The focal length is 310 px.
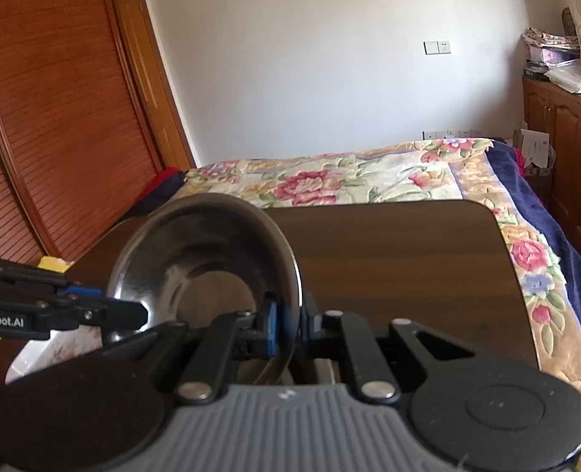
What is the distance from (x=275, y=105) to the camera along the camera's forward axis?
2015 millimetres

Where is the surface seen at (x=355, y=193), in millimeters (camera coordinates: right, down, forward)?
(219, -142, 1032)

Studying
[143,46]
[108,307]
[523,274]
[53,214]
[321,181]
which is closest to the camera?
[108,307]

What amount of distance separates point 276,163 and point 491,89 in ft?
4.73

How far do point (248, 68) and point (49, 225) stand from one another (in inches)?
64.46

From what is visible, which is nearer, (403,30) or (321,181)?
(321,181)

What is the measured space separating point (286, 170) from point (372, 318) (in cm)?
114.5

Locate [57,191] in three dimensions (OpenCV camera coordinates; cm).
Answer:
(-81.7, -15.0, 86.9)

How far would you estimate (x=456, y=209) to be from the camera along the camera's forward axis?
1.141 feet

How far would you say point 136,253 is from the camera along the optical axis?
17.9 centimetres

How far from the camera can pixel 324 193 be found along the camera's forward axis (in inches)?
42.24

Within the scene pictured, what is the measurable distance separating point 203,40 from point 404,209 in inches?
84.97

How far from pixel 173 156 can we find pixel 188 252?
2.20 metres

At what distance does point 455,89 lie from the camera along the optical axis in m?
1.59

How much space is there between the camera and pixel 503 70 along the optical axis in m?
1.40

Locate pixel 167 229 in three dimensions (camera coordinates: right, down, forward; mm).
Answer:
(-75, -4, 181)

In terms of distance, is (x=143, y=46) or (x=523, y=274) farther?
(x=143, y=46)

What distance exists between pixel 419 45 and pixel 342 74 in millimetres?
539

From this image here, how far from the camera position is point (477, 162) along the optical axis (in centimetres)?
97.9

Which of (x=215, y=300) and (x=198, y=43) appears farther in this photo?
(x=198, y=43)

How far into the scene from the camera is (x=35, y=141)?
2.503ft

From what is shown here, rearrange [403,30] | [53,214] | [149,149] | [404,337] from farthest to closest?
1. [403,30]
2. [149,149]
3. [53,214]
4. [404,337]

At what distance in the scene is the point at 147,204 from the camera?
118.0 cm
